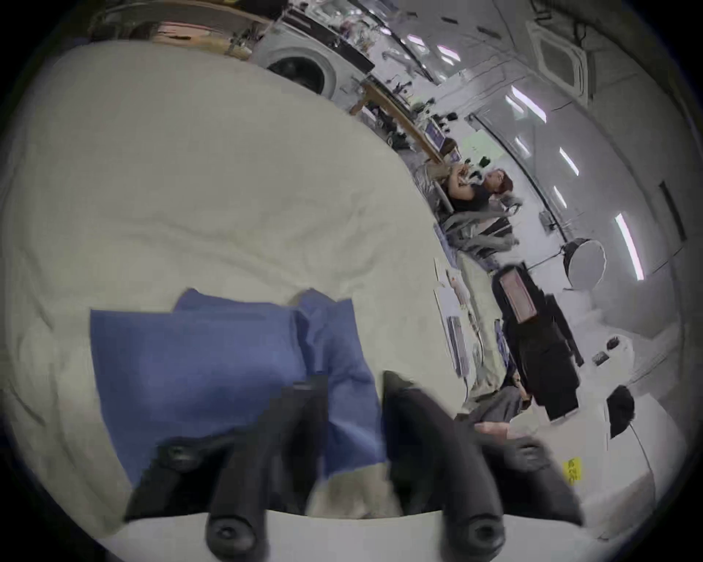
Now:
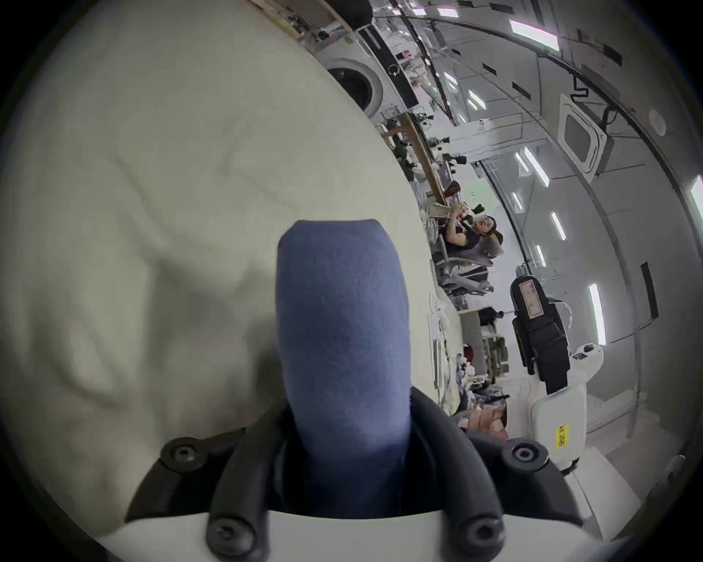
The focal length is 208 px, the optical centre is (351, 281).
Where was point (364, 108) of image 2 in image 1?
[321, 91]
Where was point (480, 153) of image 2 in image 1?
[470, 106]
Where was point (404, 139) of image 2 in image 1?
[390, 112]
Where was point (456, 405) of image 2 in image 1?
[502, 377]
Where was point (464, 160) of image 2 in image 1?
[455, 116]
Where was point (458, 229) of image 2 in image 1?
[461, 183]
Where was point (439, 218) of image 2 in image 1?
[438, 177]
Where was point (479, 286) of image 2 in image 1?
[505, 242]
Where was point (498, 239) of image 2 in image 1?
[511, 190]
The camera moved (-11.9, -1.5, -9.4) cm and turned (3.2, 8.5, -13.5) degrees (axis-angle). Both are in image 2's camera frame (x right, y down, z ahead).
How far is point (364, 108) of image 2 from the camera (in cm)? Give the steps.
Match in image 1: (321, 91)
Lens distortion: too large to triangulate
Depth ≈ 93.7 cm
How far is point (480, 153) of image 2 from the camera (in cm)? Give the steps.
Match in image 1: (470, 106)
Lens distortion: too large to triangulate
Depth ≈ 489.1 cm
